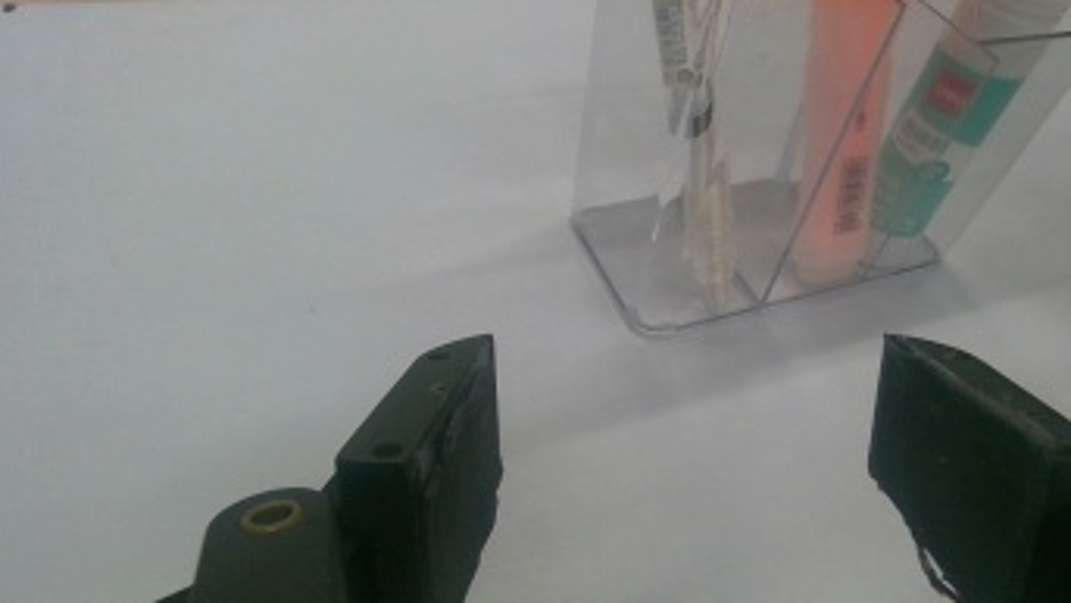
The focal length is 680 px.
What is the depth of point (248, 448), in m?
0.16
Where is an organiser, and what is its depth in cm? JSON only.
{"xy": [810, 129], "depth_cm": 15.9}
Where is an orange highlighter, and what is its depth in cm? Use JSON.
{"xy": [850, 67], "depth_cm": 14.8}
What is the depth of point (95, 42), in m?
0.25
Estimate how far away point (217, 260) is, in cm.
19.8
